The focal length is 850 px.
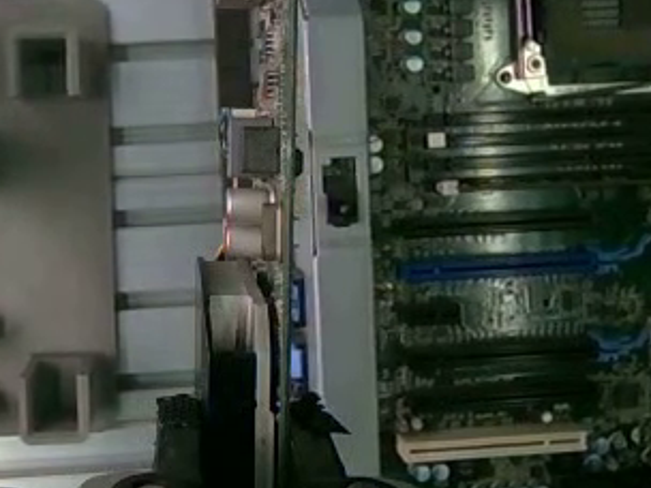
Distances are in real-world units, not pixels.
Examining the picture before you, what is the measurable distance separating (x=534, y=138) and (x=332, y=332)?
0.660ft

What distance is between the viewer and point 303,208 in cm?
25.3

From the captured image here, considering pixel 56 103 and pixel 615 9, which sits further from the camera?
pixel 615 9

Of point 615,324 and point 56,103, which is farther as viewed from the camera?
point 615,324

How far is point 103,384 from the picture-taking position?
0.401 meters

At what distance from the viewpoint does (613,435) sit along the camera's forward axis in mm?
431

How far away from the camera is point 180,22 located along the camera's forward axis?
1.287ft

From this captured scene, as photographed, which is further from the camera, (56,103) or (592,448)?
(592,448)

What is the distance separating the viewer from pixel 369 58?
0.392 m

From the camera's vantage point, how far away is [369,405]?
9.90 inches

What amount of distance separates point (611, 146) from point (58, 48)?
259mm

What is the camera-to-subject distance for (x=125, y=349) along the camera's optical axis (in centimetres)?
40.6

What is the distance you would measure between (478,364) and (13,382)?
22.0 centimetres

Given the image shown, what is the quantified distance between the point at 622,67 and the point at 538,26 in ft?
0.146

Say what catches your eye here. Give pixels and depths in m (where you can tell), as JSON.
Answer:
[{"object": "motherboard", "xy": [589, 183], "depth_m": 0.415}, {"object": "gpu", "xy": [247, 183]}]

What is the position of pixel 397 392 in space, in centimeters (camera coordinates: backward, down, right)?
(-41.2, 6.9, 3.2)

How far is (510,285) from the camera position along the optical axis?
415 millimetres

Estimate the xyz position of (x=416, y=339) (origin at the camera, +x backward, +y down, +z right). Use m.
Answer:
(-0.411, 0.044, 0.041)
